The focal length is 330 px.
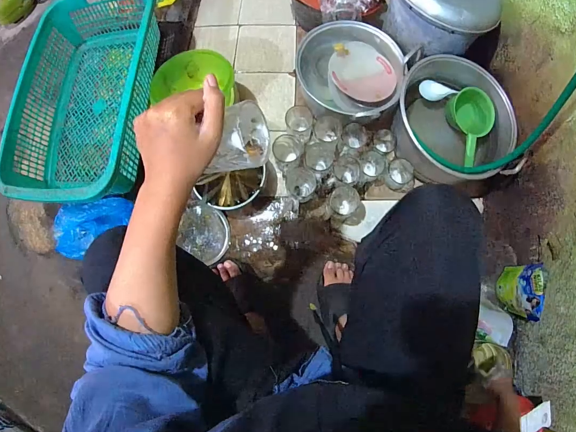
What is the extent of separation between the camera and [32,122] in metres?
0.725

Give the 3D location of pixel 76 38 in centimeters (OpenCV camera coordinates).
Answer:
(-71.2, -55.5, 80.7)

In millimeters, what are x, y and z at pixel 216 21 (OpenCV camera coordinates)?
(-253, -653, 970)

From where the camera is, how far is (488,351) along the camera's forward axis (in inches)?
28.14

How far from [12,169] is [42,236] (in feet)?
0.808

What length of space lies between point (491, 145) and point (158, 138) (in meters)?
0.888

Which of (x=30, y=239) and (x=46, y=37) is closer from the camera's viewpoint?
(x=46, y=37)

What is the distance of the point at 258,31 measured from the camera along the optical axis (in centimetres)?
98.4

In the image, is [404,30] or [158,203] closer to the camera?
[158,203]

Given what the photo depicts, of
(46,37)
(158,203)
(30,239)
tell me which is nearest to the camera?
(158,203)

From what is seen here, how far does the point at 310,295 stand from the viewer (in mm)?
802

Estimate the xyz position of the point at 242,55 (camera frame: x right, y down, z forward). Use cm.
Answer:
(-15.0, -51.0, 96.4)

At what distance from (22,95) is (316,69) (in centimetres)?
85.1

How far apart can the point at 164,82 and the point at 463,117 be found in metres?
0.873

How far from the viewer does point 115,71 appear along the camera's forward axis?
848 mm

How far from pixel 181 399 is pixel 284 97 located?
2.860ft

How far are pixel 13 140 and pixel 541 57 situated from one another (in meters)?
1.391

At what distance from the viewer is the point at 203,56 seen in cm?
79.1

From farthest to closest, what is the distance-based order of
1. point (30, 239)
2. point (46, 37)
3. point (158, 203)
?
point (30, 239), point (46, 37), point (158, 203)

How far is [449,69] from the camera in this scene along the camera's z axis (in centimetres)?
76.7

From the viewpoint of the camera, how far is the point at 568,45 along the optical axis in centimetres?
45.8

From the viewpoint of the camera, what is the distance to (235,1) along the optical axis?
992 millimetres

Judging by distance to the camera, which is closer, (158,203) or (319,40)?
(158,203)
